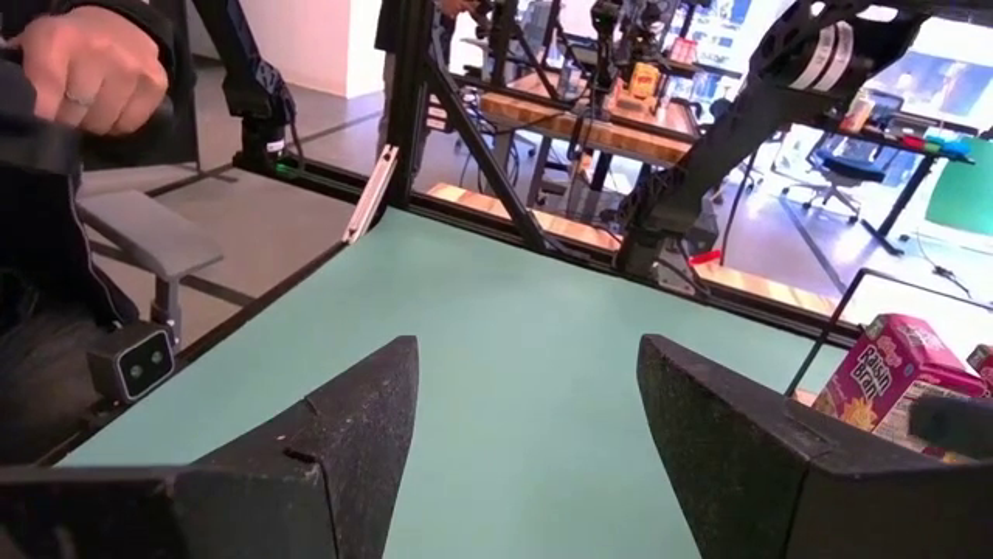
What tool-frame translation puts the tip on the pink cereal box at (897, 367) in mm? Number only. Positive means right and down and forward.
[277, 130, 215]
